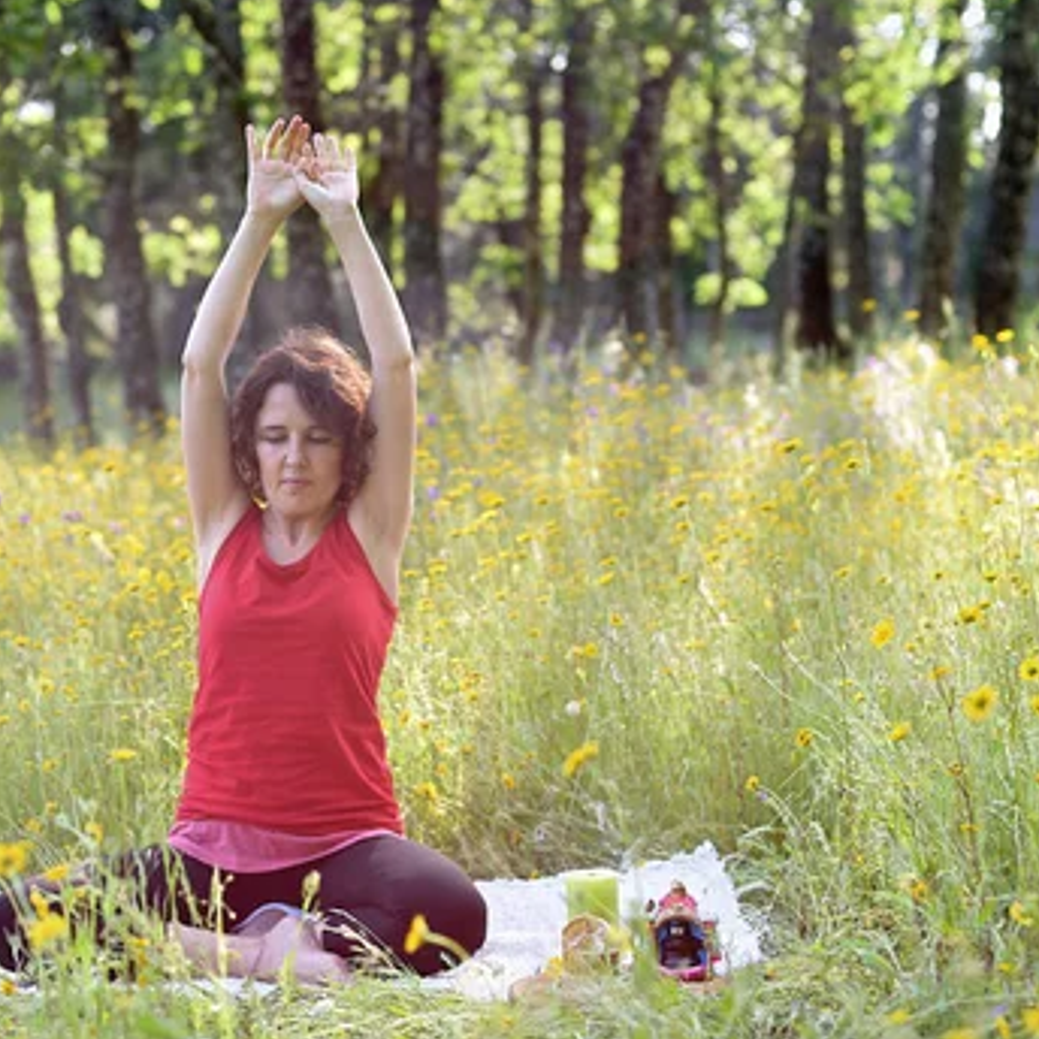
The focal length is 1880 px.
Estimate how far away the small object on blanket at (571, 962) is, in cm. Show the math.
Edges: (512, 985), (628, 950)
Actual size: about 23.8 cm
Size in pixels = sqrt((628 - 512)^2 + (985 - 950)^2) = 121 px
Distance from the camera = focal length * actual size / size in pixels = 1880 * 23.8 / 121 = 369.8 cm
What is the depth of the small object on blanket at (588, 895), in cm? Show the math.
Edges: (564, 898), (619, 898)
Actual size: about 11.5 cm
Size in pixels = 619 - 564 = 55 px
Distance from the camera = focal length * actual size / size in pixels = 1880 * 11.5 / 55 = 393.1 cm
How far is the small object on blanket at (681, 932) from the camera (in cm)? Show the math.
Edges: (674, 884), (692, 983)
Actual size: about 21.2 cm
Size in pixels = sqrt((692 - 674)^2 + (983 - 884)^2) = 101 px
Distance from the camera = focal length * actual size / size in pixels = 1880 * 21.2 / 101 = 394.6 cm
